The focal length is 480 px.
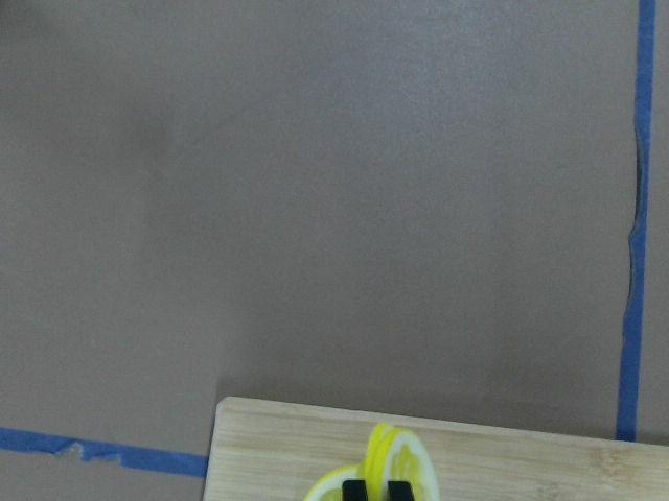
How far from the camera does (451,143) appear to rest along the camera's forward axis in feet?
0.863

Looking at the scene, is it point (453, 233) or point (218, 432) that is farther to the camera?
point (453, 233)

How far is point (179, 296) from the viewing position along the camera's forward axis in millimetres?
247

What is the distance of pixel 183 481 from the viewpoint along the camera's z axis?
9.20 inches

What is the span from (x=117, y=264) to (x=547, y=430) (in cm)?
23.4

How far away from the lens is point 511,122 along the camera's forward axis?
26.6cm

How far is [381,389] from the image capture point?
0.243 meters

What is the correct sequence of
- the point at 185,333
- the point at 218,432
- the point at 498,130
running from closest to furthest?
the point at 218,432 → the point at 185,333 → the point at 498,130

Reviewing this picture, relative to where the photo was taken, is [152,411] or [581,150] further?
[581,150]

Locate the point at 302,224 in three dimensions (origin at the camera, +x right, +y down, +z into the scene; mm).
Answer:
(-17, -13, 255)

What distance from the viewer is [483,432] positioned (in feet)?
0.739

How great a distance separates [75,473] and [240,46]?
23.6 cm

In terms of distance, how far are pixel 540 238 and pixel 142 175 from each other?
0.214m

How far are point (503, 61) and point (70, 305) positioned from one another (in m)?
0.267

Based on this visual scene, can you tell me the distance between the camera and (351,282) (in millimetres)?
251

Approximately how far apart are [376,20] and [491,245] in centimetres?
14.2

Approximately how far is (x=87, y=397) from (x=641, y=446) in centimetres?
26.8

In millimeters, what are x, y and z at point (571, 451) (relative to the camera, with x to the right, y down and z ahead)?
(110, 95, 225)

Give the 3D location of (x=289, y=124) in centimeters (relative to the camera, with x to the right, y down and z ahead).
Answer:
(-2.5, -6.8, 26.2)

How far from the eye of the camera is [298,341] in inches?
9.67

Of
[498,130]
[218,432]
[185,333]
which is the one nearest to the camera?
[218,432]

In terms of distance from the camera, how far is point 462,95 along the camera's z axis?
0.267m
